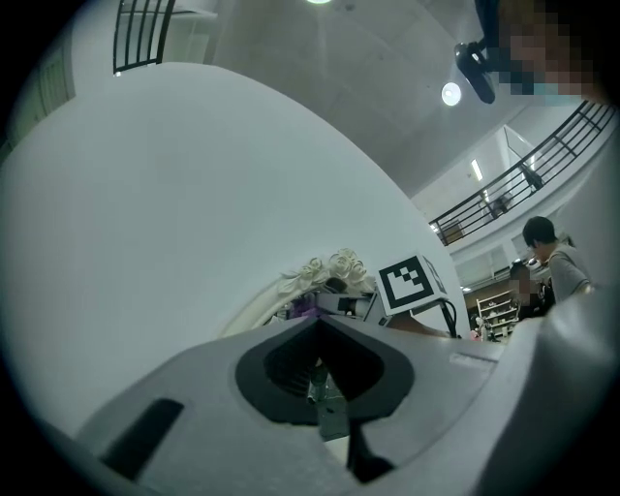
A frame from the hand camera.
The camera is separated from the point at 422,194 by 404.8 cm.
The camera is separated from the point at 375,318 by 17.1 cm.
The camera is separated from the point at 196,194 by 24.9 cm.
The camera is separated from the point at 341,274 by 31.7 cm.
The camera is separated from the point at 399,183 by 413.8 cm.
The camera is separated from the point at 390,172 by 403.1 cm.
